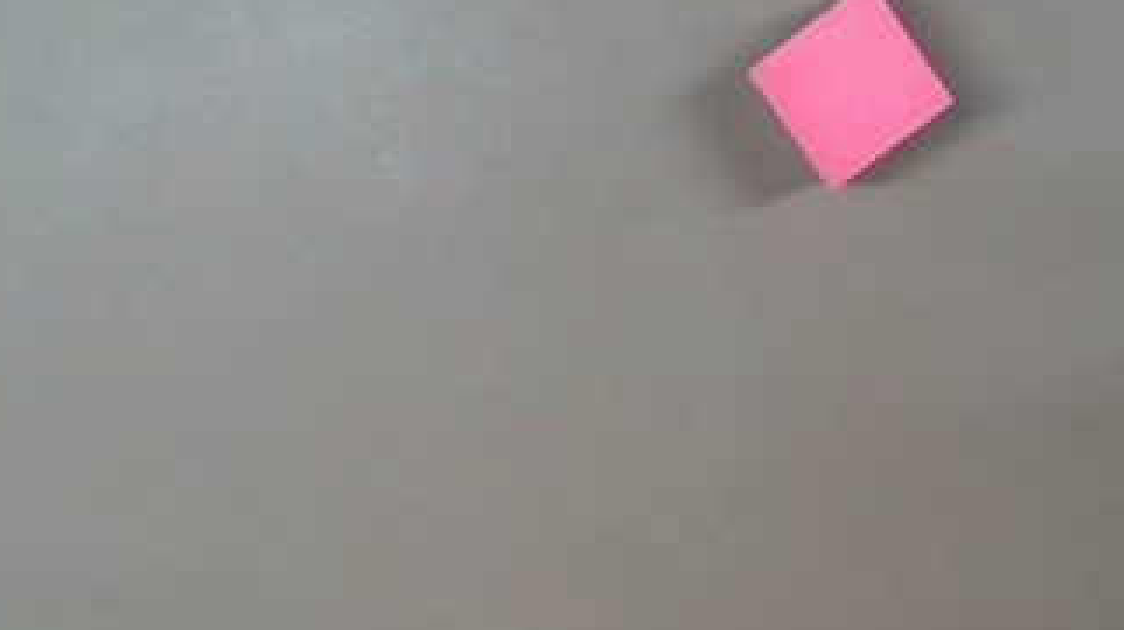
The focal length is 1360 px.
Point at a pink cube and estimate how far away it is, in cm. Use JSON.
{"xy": [852, 85], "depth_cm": 54.5}
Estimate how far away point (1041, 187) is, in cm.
59.8
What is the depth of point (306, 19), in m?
0.61
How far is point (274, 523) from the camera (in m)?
0.67
